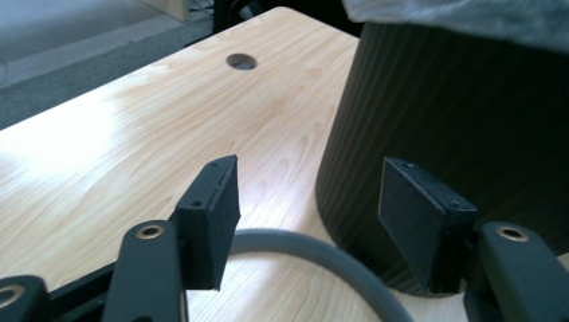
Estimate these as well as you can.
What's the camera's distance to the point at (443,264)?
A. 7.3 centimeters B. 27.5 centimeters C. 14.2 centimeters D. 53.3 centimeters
A

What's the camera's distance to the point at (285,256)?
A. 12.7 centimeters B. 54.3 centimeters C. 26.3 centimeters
C

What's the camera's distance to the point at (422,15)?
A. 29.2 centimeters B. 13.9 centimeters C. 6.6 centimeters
B

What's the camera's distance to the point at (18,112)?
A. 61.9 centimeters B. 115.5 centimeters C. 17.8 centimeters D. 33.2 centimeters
B

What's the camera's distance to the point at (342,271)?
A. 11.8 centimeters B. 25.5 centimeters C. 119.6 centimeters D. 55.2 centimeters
B

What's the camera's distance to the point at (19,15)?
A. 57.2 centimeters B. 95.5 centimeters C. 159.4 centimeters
C

